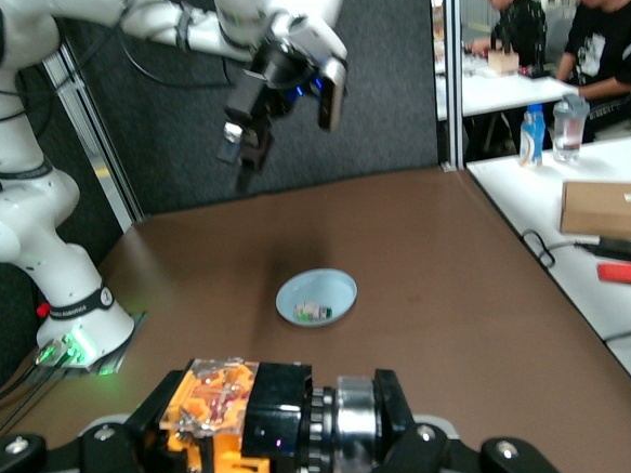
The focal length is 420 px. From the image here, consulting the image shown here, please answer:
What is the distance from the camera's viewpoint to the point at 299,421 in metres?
0.120

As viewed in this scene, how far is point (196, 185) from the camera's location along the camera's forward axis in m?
1.545

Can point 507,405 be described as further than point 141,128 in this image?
No

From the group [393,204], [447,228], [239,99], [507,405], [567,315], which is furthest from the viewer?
[393,204]

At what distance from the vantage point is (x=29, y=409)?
0.830 m

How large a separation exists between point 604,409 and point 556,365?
0.092 metres

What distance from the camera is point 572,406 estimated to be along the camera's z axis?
0.629m

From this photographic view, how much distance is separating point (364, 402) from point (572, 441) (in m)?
0.619

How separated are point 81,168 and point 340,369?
1169 mm

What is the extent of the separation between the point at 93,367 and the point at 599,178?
55.27 inches

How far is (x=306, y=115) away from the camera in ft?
4.688

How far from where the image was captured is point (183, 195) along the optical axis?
1.561 metres

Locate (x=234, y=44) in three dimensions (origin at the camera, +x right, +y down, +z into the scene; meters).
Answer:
(-0.121, -0.285, 0.619)

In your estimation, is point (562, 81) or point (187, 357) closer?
point (187, 357)

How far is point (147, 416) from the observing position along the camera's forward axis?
0.121 meters

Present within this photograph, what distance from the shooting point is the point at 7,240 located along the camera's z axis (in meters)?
0.719

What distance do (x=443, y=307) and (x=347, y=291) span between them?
20.8cm

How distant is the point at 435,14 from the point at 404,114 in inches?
12.23

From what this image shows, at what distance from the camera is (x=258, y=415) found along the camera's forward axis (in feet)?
0.392

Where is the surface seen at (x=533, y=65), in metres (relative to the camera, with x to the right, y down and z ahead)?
(1.260, -0.991, 2.416)

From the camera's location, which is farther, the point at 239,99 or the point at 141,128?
the point at 141,128

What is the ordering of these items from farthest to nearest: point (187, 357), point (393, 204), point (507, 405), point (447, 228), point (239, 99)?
point (393, 204) → point (447, 228) → point (187, 357) → point (507, 405) → point (239, 99)

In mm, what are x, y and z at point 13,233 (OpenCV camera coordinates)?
(-530, -6, 724)
